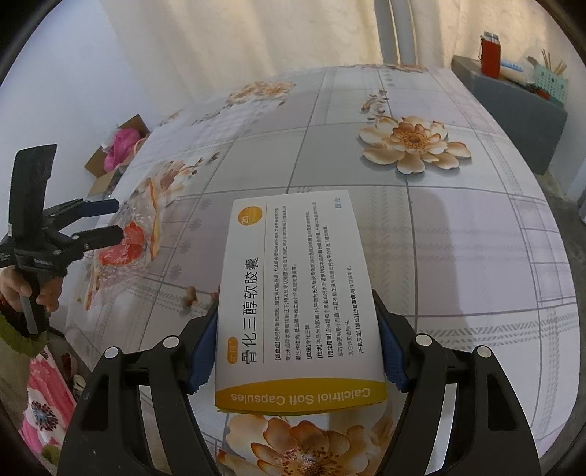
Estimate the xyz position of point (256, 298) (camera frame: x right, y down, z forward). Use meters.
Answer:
(-0.018, 0.025, 0.096)

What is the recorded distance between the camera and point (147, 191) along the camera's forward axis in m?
0.269

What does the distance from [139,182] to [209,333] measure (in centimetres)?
33.8

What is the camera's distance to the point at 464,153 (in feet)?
0.519

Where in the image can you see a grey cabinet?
[512, 110]

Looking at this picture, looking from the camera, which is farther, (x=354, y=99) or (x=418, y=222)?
(x=354, y=99)

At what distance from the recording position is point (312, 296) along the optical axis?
0.095 meters

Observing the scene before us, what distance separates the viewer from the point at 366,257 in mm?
136

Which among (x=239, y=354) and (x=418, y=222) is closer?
(x=239, y=354)

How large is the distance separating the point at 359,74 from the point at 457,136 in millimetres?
222

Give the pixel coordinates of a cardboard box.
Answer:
(117,153)

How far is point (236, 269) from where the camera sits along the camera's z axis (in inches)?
4.12

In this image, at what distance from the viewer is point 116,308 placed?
17.0cm

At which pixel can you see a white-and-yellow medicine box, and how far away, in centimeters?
(298, 304), 9.4 centimeters

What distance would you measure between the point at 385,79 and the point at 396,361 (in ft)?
1.208

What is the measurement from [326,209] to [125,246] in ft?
0.702

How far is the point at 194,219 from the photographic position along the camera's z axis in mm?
200

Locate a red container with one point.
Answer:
[490,55]

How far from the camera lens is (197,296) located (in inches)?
6.04

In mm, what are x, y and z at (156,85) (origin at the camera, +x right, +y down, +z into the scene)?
(-701, -764, 741)

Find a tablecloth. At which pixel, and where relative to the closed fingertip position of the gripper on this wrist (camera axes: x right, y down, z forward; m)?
(457, 237), offset (0.105, -0.039, -0.005)

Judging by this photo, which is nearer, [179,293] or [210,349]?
[210,349]
